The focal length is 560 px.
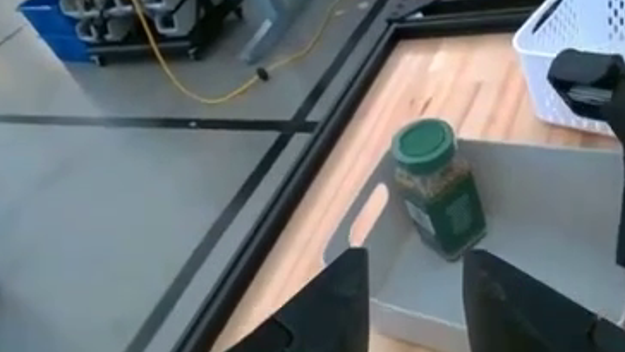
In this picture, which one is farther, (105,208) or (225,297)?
(105,208)

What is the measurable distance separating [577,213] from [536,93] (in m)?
0.129

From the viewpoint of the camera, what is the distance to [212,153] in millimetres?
2357

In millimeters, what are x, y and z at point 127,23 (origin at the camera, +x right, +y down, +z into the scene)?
(-1007, -841, 3180)

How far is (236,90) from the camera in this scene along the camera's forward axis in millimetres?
2662

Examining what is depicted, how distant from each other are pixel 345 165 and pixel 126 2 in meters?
2.791

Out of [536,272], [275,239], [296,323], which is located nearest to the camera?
[296,323]

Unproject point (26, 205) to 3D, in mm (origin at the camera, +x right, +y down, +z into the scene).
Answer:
(-1284, 133, 2642)

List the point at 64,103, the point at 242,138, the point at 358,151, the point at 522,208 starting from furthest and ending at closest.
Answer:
the point at 64,103
the point at 242,138
the point at 358,151
the point at 522,208

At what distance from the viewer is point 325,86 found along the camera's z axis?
2386 mm

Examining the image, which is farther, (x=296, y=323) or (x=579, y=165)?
(x=579, y=165)

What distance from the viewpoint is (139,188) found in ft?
7.792

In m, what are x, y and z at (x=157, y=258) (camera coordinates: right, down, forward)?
(-0.538, 0.289, 2.005)

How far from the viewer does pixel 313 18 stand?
115.11 inches

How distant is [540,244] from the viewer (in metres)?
0.404

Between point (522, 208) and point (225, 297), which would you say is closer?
point (522, 208)

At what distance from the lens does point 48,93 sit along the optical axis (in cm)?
352.9

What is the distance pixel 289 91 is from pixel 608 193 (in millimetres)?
2168

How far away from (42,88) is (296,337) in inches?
156.51

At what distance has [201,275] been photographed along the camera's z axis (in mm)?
1844

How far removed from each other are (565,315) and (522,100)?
50.2 cm

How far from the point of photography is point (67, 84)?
11.522 ft

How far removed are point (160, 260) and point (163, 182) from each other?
0.444m
